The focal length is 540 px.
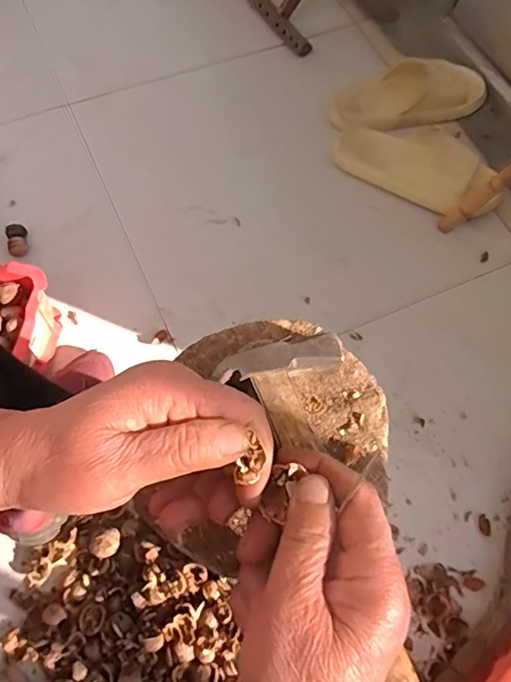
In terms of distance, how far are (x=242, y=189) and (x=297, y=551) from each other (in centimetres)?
79.5

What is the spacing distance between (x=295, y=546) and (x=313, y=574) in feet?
0.04

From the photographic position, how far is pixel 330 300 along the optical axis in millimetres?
863

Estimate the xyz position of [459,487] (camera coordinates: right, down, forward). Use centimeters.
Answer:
(28.1, 20.2, 75.1)

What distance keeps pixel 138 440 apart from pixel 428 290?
74.5cm

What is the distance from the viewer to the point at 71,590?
2.174 feet

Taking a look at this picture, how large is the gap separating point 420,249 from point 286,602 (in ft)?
2.61

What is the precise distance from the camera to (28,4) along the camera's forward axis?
3.495ft

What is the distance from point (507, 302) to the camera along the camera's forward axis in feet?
2.84

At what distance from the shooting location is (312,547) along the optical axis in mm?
221

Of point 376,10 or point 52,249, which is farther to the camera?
point 376,10

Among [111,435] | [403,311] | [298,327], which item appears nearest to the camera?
[111,435]

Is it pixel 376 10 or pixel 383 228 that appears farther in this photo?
pixel 376 10

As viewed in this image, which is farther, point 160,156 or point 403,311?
point 160,156

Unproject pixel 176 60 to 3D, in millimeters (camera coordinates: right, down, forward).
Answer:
(-152, -542, 1053)

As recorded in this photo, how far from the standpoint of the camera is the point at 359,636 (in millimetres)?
202

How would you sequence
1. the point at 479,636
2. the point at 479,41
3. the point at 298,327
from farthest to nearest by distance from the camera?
the point at 479,41
the point at 479,636
the point at 298,327

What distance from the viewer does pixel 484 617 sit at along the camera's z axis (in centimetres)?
67.0

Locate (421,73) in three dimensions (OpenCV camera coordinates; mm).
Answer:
(296, -476, 972)

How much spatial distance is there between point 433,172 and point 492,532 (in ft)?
1.86

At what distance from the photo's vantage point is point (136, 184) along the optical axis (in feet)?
3.04

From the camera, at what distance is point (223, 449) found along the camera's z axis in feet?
0.77

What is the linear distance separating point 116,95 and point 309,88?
0.36 metres
